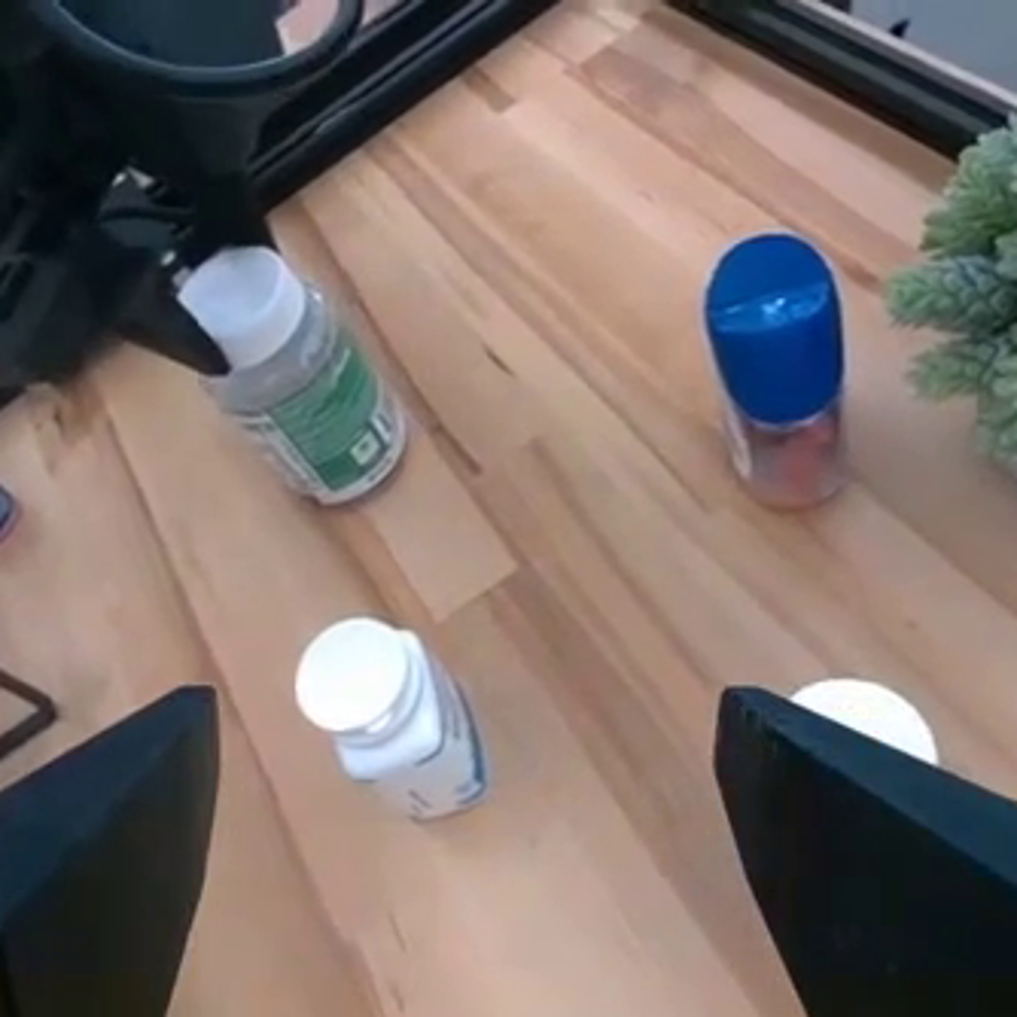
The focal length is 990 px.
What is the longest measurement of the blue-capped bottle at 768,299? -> 3.8 inches
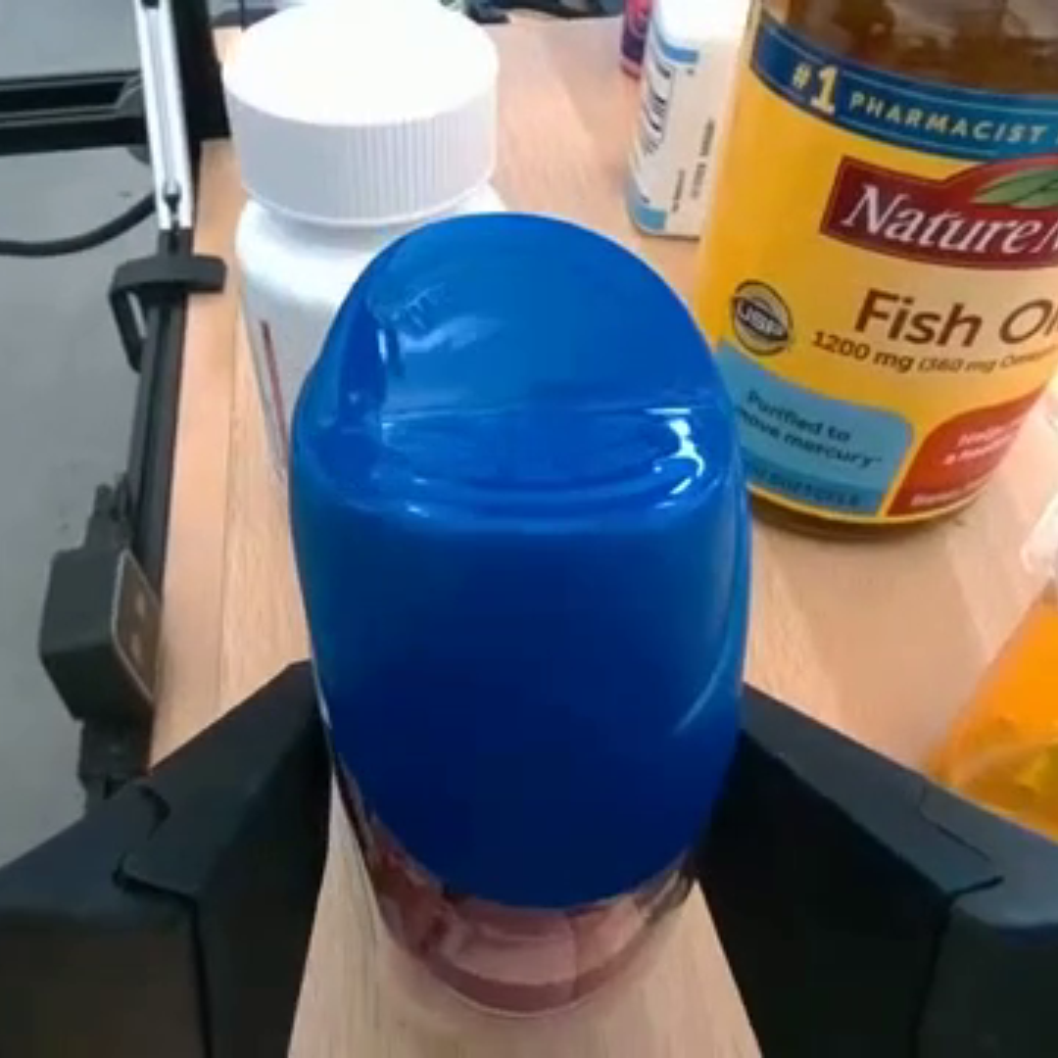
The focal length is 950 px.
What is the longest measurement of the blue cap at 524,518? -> 2.4 inches
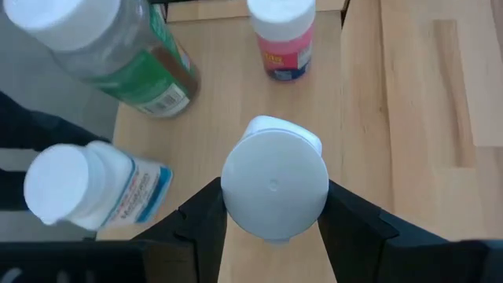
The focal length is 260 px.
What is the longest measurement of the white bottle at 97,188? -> 3.4 inches
